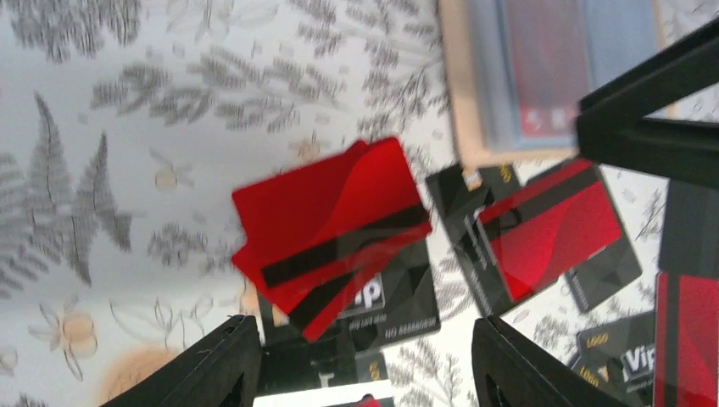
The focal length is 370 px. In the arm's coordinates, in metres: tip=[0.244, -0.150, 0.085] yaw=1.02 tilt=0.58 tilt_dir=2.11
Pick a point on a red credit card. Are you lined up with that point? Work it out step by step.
Red credit card: at (550, 225)
Going straight down, the gripper lands at: (319, 289)
Offset right in the picture ≈ 0.133 m
Offset up in the picture ≈ 0.028 m
Picture right, in the arm's axes = (cos(yaw), sin(yaw)) = (cos(1.02), sin(1.02)) = (0.523, 0.852)
Picture up, in the arm's axes = (-sin(yaw), cos(yaw)) = (-0.852, 0.523)
Move = offset right × picture right + offset up × picture up = 0.133 × (0.523, 0.852) + 0.028 × (-0.852, 0.523) = (0.046, 0.128) m
Target = tip + move = (0.244, -0.150) + (0.046, 0.128) = (0.290, -0.022) m
Length of the move = √(0.046² + 0.128²) = 0.136 m
Lined up (within 0.02 m)? 0.136 ≥ 0.02, so no
